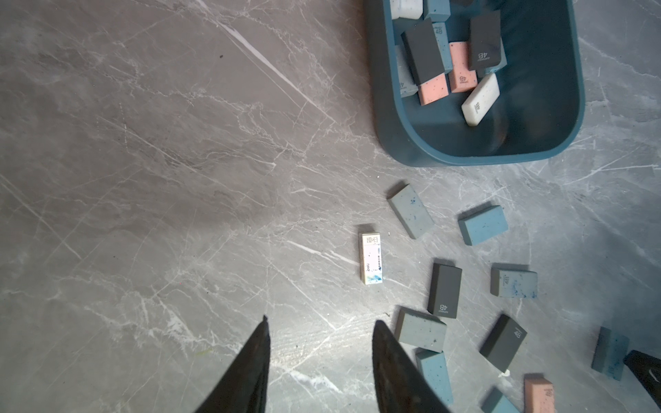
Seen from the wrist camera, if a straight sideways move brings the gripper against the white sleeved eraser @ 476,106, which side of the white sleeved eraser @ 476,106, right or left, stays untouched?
right
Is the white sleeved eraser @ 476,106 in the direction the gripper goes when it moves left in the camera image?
no
